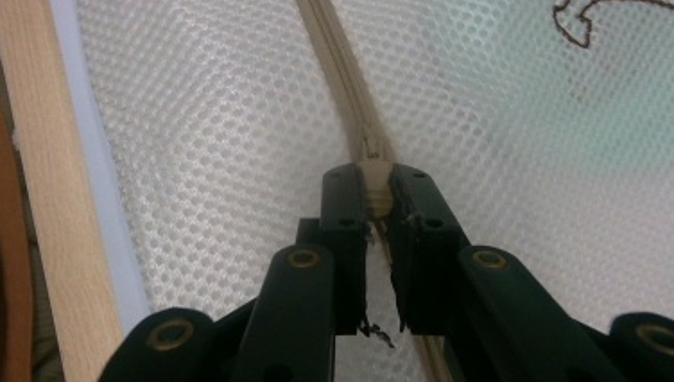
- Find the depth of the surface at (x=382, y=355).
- 10.2 cm
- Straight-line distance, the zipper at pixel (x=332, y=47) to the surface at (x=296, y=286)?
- 9.1 cm
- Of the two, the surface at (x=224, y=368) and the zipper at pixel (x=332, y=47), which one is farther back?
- The zipper at pixel (x=332, y=47)
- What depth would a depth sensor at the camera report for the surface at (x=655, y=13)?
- 15.1 cm
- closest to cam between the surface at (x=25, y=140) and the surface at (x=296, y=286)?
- The surface at (x=296, y=286)
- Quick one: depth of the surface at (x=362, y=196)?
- 9.1 cm
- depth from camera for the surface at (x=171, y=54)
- 12.3 cm
